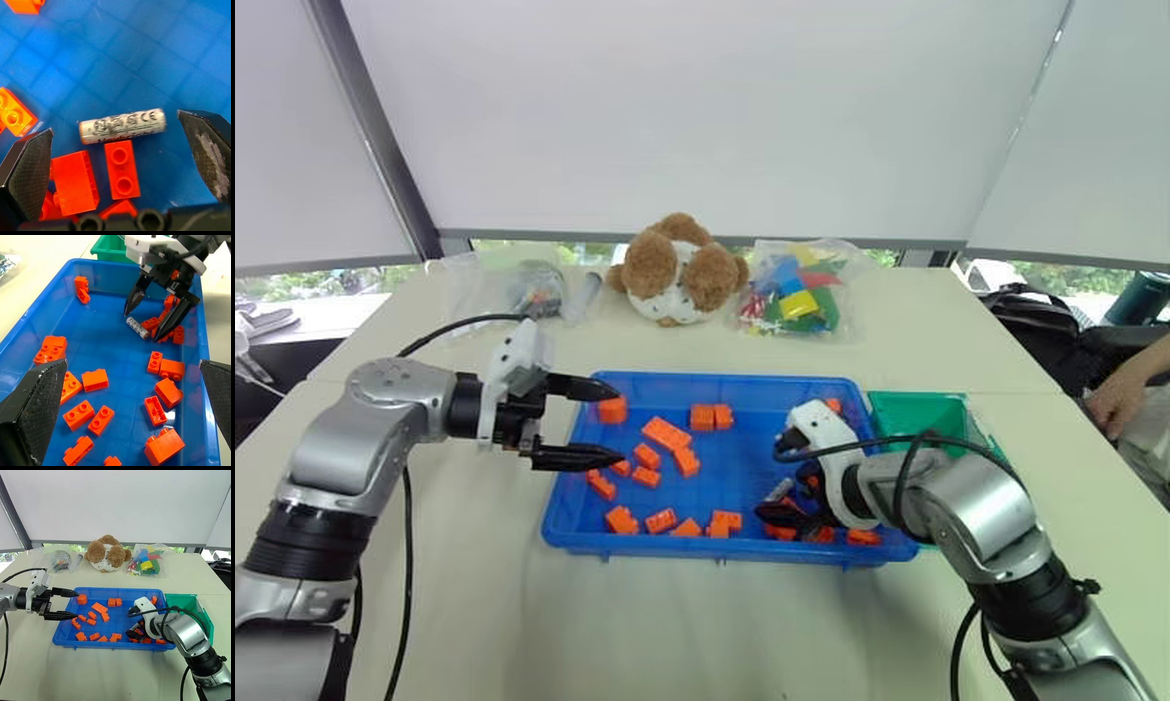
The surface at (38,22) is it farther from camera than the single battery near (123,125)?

Yes

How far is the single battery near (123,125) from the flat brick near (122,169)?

~0.025 meters

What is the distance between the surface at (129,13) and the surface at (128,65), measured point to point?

~0.042 meters

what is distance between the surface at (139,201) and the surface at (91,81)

~0.084 meters

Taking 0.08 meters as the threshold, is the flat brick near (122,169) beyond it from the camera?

Yes

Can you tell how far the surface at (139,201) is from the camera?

~0.117 meters

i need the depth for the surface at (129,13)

~0.140 meters

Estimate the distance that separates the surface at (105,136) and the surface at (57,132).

~0.036 meters

